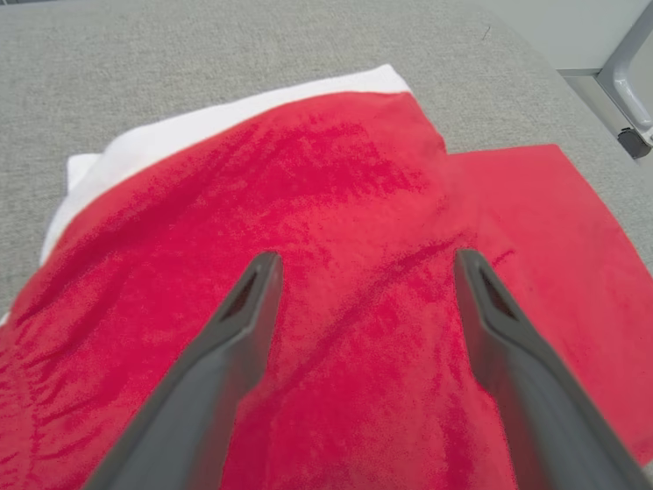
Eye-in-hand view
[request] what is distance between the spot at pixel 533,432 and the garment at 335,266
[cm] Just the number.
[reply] 6.7
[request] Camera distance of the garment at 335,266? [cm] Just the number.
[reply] 12.1
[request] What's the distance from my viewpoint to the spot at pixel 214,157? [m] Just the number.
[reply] 0.120
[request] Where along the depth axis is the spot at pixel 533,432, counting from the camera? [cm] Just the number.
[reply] 6.6
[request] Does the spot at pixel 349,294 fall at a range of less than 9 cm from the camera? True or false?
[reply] false
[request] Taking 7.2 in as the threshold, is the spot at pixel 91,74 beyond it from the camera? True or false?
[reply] true
